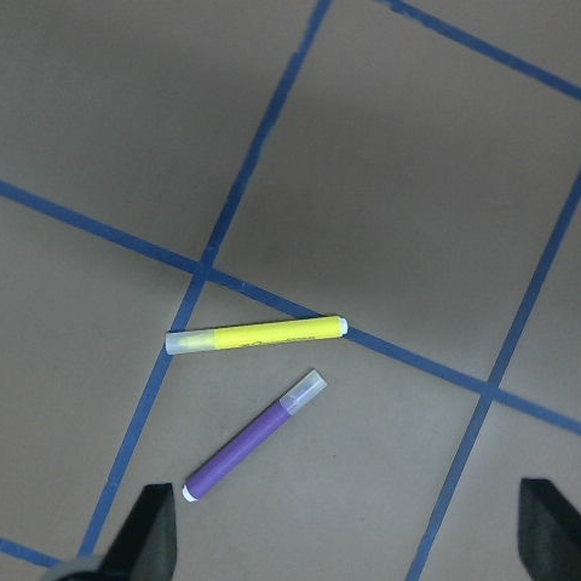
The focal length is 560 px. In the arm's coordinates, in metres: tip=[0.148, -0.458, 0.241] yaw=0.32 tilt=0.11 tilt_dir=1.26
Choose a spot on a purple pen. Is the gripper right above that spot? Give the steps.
Purple pen: pixel (311, 384)
Where the gripper would land: (295, 368)
Offset right in the image ≈ 0.012 m
Offset up in the image ≈ -0.011 m
Image right, in the arm's axes = (cos(yaw), sin(yaw)) = (cos(0.32), sin(0.32)) = (0.949, 0.315)
Image up, in the arm's axes = (-sin(yaw), cos(yaw)) = (-0.315, 0.949)
Move = offset right × image right + offset up × image up = 0.012 × (0.949, 0.315) + (-0.011) × (-0.315, 0.949) = (0.015, -0.007) m
New position = tip + move = (0.148, -0.458) + (0.015, -0.007) = (0.163, -0.465) m
Length of the move = √(0.015² + (-0.007)²) = 0.017 m
Lined up (within 0.02 m)? 0.017 < 0.02, so yes
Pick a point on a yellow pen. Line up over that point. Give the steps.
Yellow pen: pixel (324, 327)
Where the gripper would land: (295, 368)
Offset right in the image ≈ 0.021 m
Offset up in the image ≈ 0.030 m
Image right, in the arm's axes = (cos(yaw), sin(yaw)) = (cos(0.32), sin(0.32)) = (0.949, 0.315)
Image up, in the arm's axes = (-sin(yaw), cos(yaw)) = (-0.315, 0.949)
Move = offset right × image right + offset up × image up = 0.021 × (0.949, 0.315) + 0.030 × (-0.315, 0.949) = (0.010, 0.035) m
New position = tip + move = (0.148, -0.458) + (0.010, 0.035) = (0.158, -0.423) m
Length of the move = √(0.010² + 0.035²) = 0.036 m
Lined up before the move (within 0.02 m)? 0.036 ≥ 0.02, so no
